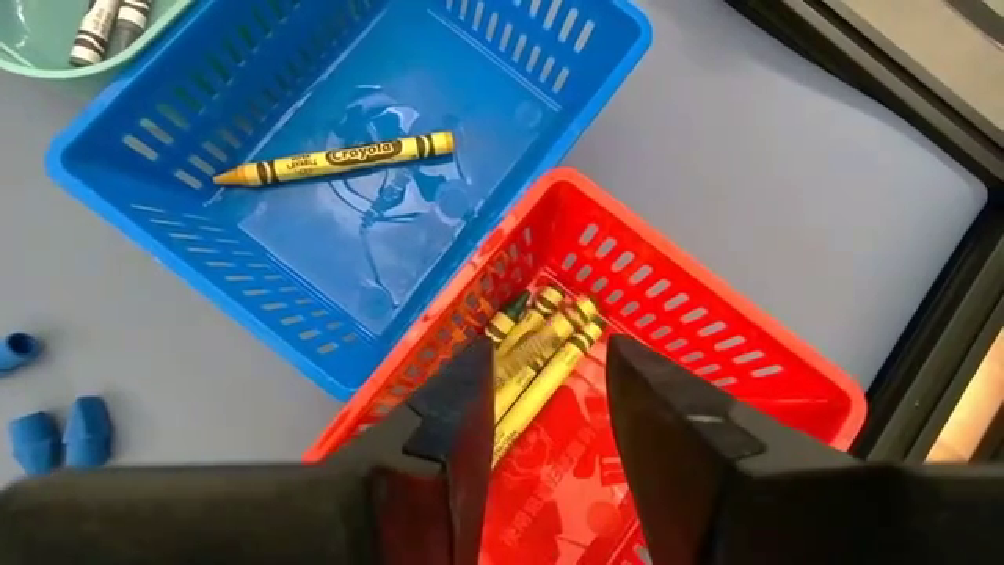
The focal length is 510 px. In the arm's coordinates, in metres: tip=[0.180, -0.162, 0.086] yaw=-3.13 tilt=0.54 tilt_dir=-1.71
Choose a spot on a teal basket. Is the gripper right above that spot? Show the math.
Teal basket: at (29, 52)
Spot straight below the gripper: (510, 367)
Offset right in the image ~ -0.183 m
Offset up in the image ~ 0.116 m
Image right, in the arm's axes = (cos(yaw), sin(yaw)) = (cos(-3.13), sin(-3.13)) = (-1.000, -0.012)
Image up, in the arm's axes = (-sin(yaw), cos(yaw)) = (0.012, -1.000)
Move = offset right * image right + offset up * image up = -0.183 * (-1.000, -0.012) + 0.116 * (0.012, -1.000) = (0.184, -0.114) m
Goal = tip + move = (0.180, -0.162) + (0.184, -0.114) = (0.364, -0.276) m
Length of the move = sqrt(0.184**2 + (-0.114)**2) = 0.216 m
Lined up (within 0.02 m)? 0.216 >= 0.02, so no
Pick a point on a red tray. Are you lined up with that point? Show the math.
Red tray: at (573, 242)
Spot straight below the gripper: (510, 367)
Offset right in the image ~ 0.020 m
Offset up in the image ~ 0.042 m
Image right, in the arm's axes = (cos(yaw), sin(yaw)) = (cos(-3.13), sin(-3.13)) = (-1.000, -0.012)
Image up, in the arm's axes = (-sin(yaw), cos(yaw)) = (0.012, -1.000)
Move = offset right * image right + offset up * image up = 0.020 * (-1.000, -0.012) + 0.042 * (0.012, -1.000) = (-0.019, -0.042) m
Goal = tip + move = (0.180, -0.162) + (-0.019, -0.042) = (0.161, -0.204) m
Length of the move = sqrt((-0.019)**2 + (-0.042)**2) = 0.046 m
Lined up (within 0.02 m)? 0.046 >= 0.02, so no
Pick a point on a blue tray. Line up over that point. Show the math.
Blue tray: at (276, 77)
Spot straight below the gripper: (510, 367)
Offset right in the image ~ -0.088 m
Offset up in the image ~ 0.105 m
Image right, in the arm's axes = (cos(yaw), sin(yaw)) = (cos(-3.13), sin(-3.13)) = (-1.000, -0.012)
Image up, in the arm's axes = (-sin(yaw), cos(yaw)) = (0.012, -1.000)
Move = offset right * image right + offset up * image up = -0.088 * (-1.000, -0.012) + 0.105 * (0.012, -1.000) = (0.089, -0.104) m
Goal = tip + move = (0.180, -0.162) + (0.089, -0.104) = (0.269, -0.266) m
Length of the move = sqrt(0.089**2 + (-0.104)**2) = 0.137 m
Lined up to begin with (within 0.02 m)? 0.137 >= 0.02, so no
